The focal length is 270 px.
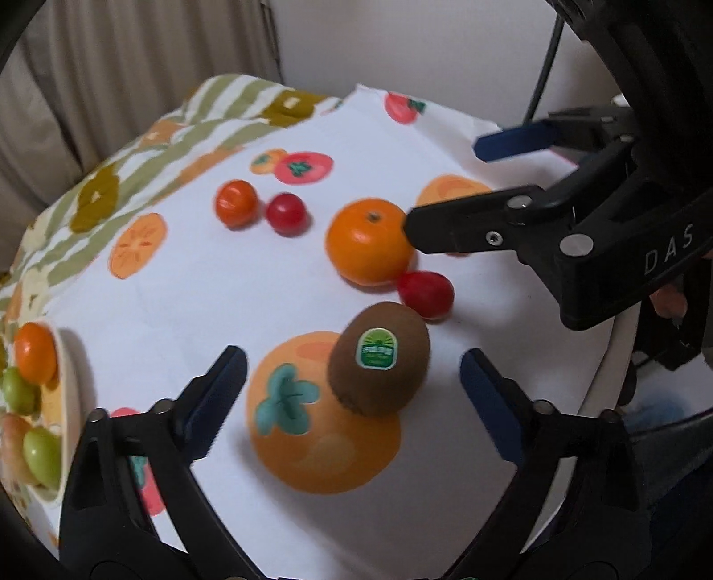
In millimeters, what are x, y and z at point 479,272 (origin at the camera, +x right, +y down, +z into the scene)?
(93, -1, 189)

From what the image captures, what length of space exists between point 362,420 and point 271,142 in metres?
0.31

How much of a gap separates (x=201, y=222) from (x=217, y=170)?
86mm

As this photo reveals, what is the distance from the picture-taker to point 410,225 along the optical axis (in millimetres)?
99

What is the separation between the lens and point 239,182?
0.680 ft

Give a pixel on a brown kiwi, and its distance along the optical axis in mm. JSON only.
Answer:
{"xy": [379, 364], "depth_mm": 120}

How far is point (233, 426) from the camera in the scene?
0.14 meters

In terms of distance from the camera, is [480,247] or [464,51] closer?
[480,247]

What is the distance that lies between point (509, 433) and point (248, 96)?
1.03 m

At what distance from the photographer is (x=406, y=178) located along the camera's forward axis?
247 millimetres

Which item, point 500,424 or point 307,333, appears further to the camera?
point 307,333

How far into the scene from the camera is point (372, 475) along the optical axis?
12.0cm

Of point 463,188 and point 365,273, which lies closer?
point 365,273

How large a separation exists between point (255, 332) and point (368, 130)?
0.26m

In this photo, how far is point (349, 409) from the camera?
0.447 feet

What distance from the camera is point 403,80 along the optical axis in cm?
70.1

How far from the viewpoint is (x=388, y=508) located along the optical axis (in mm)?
108

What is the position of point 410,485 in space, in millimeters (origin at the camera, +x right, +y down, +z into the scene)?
(31, 115, 116)
